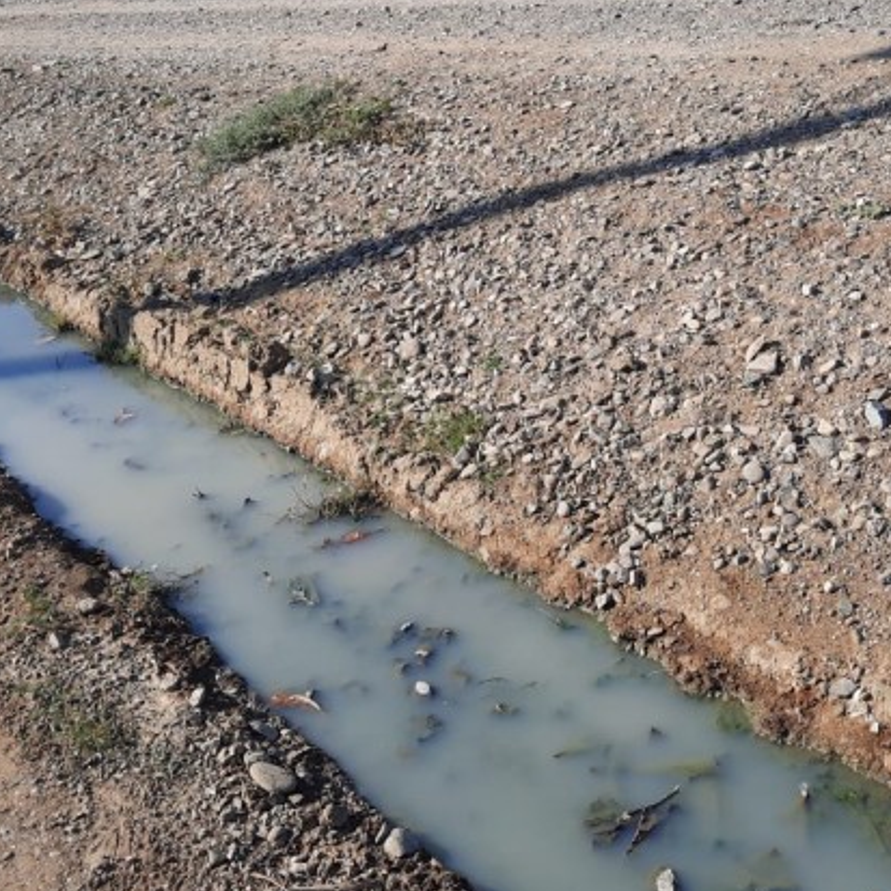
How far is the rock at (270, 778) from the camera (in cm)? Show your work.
Edge pixels: (247, 765), (298, 791)
Physical span: about 21.7 cm
Span in the image = sqrt((298 - 247)^2 + (791 - 765)^2) = 57 px
Focal length: about 1260 px
Depth = focal length * physical span / span in the image = 1260 * 21.7 / 57 = 479.7 cm
